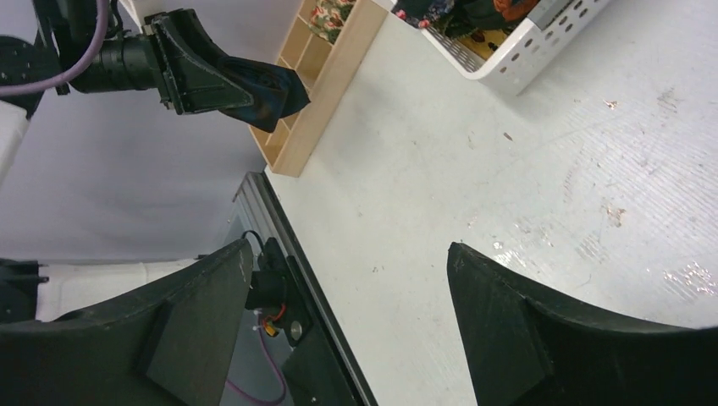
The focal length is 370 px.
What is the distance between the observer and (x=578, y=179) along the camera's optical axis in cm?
32.5

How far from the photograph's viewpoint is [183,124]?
0.678 metres

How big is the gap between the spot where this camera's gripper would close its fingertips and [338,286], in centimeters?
41.5

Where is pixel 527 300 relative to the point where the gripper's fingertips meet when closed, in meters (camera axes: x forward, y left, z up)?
(-0.065, -0.042, -0.004)

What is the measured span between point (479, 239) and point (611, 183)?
0.429 feet

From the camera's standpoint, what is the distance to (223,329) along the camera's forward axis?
11.6 centimetres

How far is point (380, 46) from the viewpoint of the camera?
0.543 metres

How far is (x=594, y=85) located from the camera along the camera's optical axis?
0.324 meters

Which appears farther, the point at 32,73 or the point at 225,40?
the point at 225,40

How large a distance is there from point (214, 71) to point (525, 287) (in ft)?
1.307

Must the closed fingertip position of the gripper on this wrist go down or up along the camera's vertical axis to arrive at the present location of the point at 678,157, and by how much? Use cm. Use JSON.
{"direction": "up", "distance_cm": 5.2}

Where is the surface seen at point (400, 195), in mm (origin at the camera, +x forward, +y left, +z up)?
(479, -58, 9)

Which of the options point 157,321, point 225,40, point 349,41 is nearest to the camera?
point 157,321

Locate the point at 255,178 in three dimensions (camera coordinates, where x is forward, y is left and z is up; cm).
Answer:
(79.5, 21.8, 5.3)

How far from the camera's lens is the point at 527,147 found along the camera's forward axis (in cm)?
36.3

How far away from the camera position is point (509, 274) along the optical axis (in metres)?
0.103

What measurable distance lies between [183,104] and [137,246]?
1.781 ft

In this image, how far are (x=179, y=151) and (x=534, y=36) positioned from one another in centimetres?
63.7

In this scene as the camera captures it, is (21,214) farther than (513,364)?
Yes

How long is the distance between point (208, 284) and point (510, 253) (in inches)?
12.83

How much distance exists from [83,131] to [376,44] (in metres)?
0.503

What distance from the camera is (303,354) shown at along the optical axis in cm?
58.4

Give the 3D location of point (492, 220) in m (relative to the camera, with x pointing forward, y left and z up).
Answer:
(0.382, -0.142, -0.019)

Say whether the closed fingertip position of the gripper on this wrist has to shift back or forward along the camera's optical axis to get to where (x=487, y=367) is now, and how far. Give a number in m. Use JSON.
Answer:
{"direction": "back", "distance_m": 0.044}

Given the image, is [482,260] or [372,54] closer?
[482,260]

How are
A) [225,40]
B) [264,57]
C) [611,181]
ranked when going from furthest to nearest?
[264,57], [225,40], [611,181]

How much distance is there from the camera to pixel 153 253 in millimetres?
845
